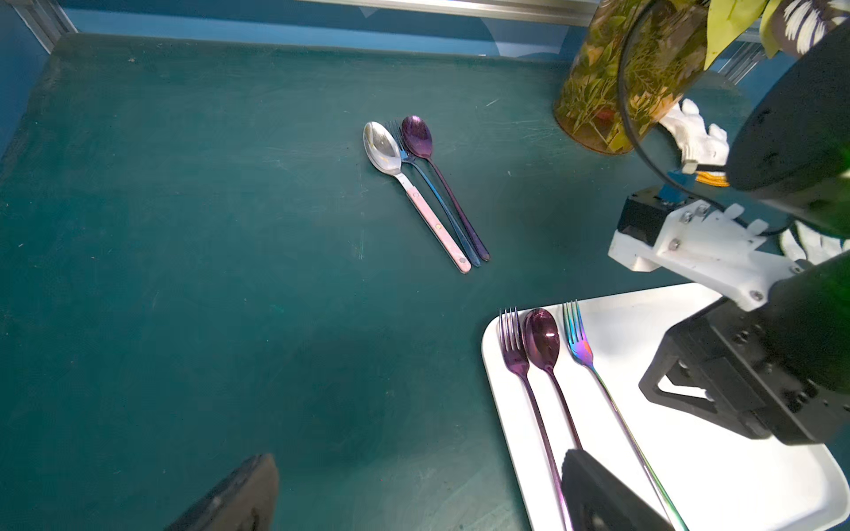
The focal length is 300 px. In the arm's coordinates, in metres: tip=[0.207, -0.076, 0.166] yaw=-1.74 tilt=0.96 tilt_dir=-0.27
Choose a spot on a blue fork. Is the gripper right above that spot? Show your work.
Blue fork: pixel (465, 240)
Spot straight below the gripper: (389, 449)
Offset right in the picture ~ 0.073 m
Offset up in the picture ~ 0.190 m
Picture right, in the arm's axes = (cos(yaw), sin(yaw)) = (cos(-1.74), sin(-1.74)) = (-0.168, -0.986)
Picture up, in the arm's axes = (-sin(yaw), cos(yaw)) = (0.986, -0.168)
Move = offset right * picture right + offset up * picture up = 0.073 * (-0.168, -0.986) + 0.190 * (0.986, -0.168) = (0.175, -0.104) m
New position = tip + move = (0.207, -0.076) + (0.175, -0.104) = (0.382, -0.180) m
Length of the move = sqrt(0.175**2 + (-0.104)**2) = 0.204 m
Lined up (within 0.02 m)? 0.204 >= 0.02, so no
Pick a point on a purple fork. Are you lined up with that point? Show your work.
Purple fork: pixel (515, 356)
Spot straight below the gripper: (389, 449)
Offset right in the picture ~ 0.112 m
Offset up in the picture ~ 0.071 m
Picture right, in the arm's axes = (cos(yaw), sin(yaw)) = (cos(-1.74), sin(-1.74)) = (-0.168, -0.986)
Picture up, in the arm's axes = (-sin(yaw), cos(yaw)) = (0.986, -0.168)
Move = offset right * picture right + offset up * picture up = 0.112 * (-0.168, -0.986) + 0.071 * (0.986, -0.168) = (0.051, -0.122) m
New position = tip + move = (0.207, -0.076) + (0.051, -0.122) = (0.258, -0.198) m
Length of the move = sqrt(0.051**2 + (-0.122)**2) = 0.132 m
Lined up (within 0.02 m)? 0.132 >= 0.02, so no
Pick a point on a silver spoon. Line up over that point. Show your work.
Silver spoon: pixel (382, 148)
Spot straight below the gripper: (389, 449)
Offset right in the picture ~ -0.024 m
Offset up in the picture ~ 0.294 m
Picture right, in the arm's axes = (cos(yaw), sin(yaw)) = (cos(-1.74), sin(-1.74)) = (-0.168, -0.986)
Picture up, in the arm's axes = (-sin(yaw), cos(yaw)) = (0.986, -0.168)
Move = offset right * picture right + offset up * picture up = -0.024 * (-0.168, -0.986) + 0.294 * (0.986, -0.168) = (0.294, -0.026) m
New position = tip + move = (0.207, -0.076) + (0.294, -0.026) = (0.501, -0.102) m
Length of the move = sqrt(0.294**2 + (-0.026)**2) = 0.295 m
Lined up already (within 0.02 m)? 0.295 >= 0.02, so no
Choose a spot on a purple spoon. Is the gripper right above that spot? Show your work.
Purple spoon: pixel (414, 129)
Spot straight below the gripper: (389, 449)
Offset right in the picture ~ 0.013 m
Offset up in the picture ~ 0.324 m
Picture right, in the arm's axes = (cos(yaw), sin(yaw)) = (cos(-1.74), sin(-1.74)) = (-0.168, -0.986)
Picture up, in the arm's axes = (-sin(yaw), cos(yaw)) = (0.986, -0.168)
Move = offset right * picture right + offset up * picture up = 0.013 * (-0.168, -0.986) + 0.324 * (0.986, -0.168) = (0.317, -0.067) m
New position = tip + move = (0.207, -0.076) + (0.317, -0.067) = (0.524, -0.143) m
Length of the move = sqrt(0.317**2 + (-0.067)**2) = 0.324 m
Lined up (within 0.02 m)? 0.324 >= 0.02, so no
